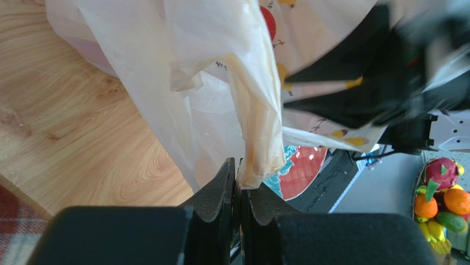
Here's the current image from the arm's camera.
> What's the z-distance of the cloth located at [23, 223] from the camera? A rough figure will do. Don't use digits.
two hundred eight millimetres
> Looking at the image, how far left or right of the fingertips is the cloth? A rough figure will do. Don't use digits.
left by one hundred eighty-nine millimetres
